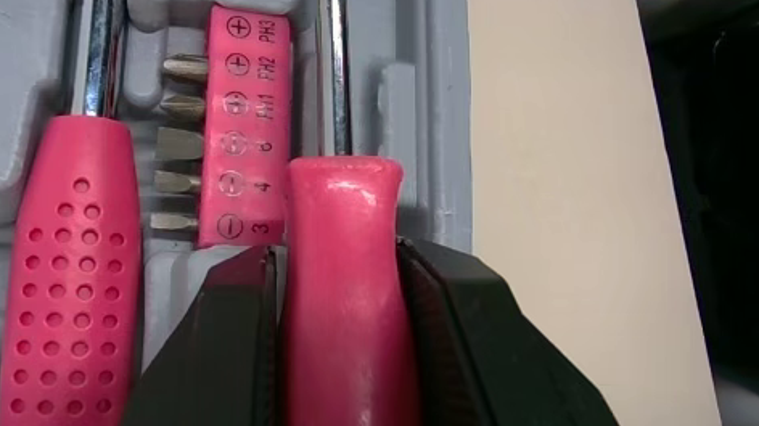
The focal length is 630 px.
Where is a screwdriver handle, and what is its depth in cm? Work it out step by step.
Location: (71, 312)
Edges: (3, 352), (132, 362)
Apparent span = sqrt((132 - 3)**2 + (362 - 352)**2) = 129 px
Actual span ~ 2.0 cm
Distance = focal length * actual span / apparent span = 630 * 2.0 / 129 = 9.8 cm
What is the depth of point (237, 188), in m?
0.107
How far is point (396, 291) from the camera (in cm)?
8.6
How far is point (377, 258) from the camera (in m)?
0.086
